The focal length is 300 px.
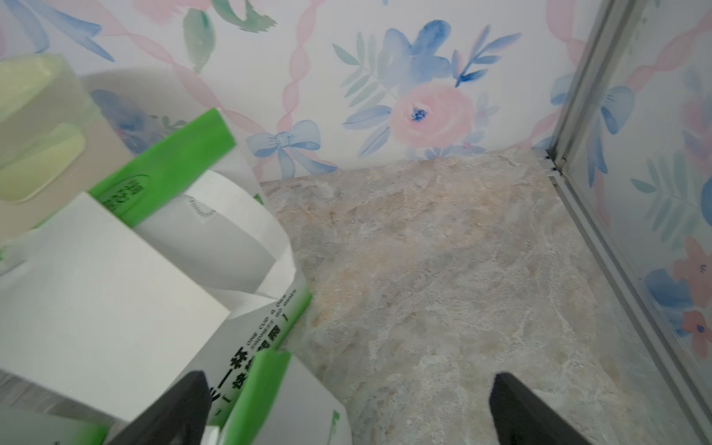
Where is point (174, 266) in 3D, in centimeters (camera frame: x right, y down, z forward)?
(-13.4, 3.0, 21.9)

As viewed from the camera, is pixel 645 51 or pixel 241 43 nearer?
pixel 645 51

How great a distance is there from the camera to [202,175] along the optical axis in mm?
230

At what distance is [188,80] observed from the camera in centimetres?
48.6

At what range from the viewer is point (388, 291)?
423 millimetres

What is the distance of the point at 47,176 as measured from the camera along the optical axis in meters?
0.28

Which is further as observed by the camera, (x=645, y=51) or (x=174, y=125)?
(x=174, y=125)

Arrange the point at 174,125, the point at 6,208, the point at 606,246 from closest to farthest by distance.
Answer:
the point at 6,208 → the point at 606,246 → the point at 174,125

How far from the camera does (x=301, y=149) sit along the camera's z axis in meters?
0.58

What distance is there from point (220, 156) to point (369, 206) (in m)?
0.32

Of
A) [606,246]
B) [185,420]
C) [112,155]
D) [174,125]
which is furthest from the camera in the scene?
[174,125]

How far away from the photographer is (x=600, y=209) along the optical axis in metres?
0.46

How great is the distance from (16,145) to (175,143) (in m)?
0.17

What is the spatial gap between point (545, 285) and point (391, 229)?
22.6 cm

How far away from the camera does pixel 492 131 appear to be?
1.804 feet

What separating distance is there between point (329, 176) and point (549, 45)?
41.3 centimetres

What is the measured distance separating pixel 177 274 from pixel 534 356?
377mm

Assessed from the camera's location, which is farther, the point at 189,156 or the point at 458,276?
the point at 458,276

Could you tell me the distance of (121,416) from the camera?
229 millimetres

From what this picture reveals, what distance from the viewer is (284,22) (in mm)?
426

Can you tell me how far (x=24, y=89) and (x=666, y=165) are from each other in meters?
0.79

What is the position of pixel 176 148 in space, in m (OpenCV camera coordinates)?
(-0.131, -0.050, 0.217)

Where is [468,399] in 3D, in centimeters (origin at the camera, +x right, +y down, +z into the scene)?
(12.4, 18.2, 33.0)
